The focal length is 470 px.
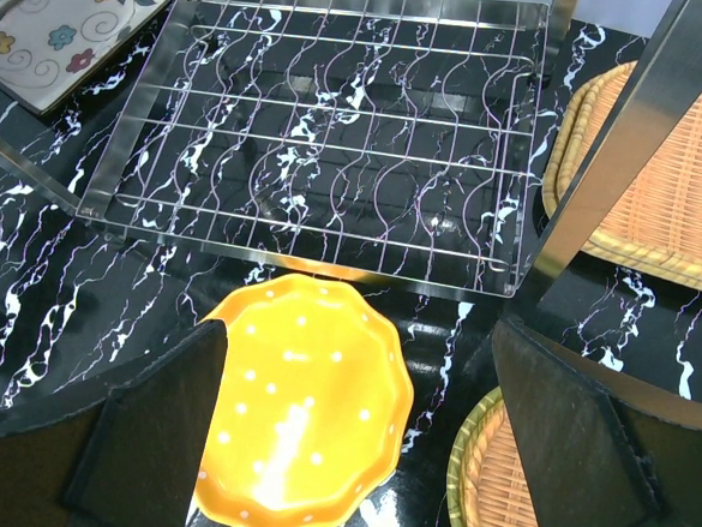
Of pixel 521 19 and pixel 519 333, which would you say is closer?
pixel 519 333

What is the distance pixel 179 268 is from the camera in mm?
456

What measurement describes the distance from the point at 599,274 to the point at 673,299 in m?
0.062

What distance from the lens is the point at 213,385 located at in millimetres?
139

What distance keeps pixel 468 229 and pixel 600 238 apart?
0.361 feet

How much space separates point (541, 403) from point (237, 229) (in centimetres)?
39.4

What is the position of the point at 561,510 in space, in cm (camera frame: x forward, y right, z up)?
(9.8, 4.5, -5.3)

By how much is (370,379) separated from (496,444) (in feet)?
0.339

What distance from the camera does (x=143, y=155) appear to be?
0.511m

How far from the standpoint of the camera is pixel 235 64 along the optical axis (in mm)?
541

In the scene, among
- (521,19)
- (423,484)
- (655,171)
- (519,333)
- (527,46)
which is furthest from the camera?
(527,46)

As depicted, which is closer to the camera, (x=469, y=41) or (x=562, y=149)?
(x=562, y=149)

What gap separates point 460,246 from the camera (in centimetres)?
42.5

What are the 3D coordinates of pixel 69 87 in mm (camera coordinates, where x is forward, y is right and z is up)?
(535, -318, 199)

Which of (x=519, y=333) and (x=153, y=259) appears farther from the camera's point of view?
(x=153, y=259)

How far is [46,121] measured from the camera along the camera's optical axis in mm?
547

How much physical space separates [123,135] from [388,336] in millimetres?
309

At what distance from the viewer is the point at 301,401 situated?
36.7cm

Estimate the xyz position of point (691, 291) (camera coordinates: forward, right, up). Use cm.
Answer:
(38.3, 28.7, -2.3)

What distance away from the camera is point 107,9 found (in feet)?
1.913

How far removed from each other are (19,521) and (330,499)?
0.305m

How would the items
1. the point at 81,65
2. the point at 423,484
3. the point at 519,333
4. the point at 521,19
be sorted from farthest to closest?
1. the point at 81,65
2. the point at 521,19
3. the point at 423,484
4. the point at 519,333

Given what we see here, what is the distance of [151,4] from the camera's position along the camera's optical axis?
1.861 feet
